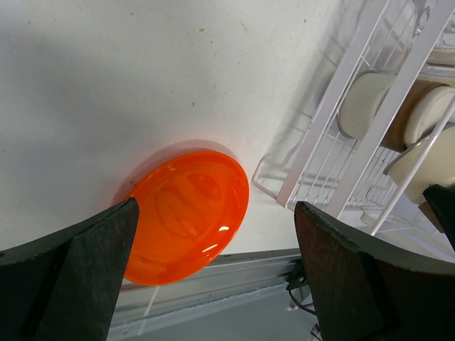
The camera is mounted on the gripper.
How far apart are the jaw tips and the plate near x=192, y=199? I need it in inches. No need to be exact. 5
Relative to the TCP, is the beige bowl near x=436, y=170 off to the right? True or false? True.
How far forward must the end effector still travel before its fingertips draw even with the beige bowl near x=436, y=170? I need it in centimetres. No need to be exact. 7
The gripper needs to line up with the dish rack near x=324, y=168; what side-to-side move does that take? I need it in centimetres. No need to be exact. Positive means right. 15
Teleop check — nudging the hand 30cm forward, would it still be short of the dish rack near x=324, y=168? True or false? False.
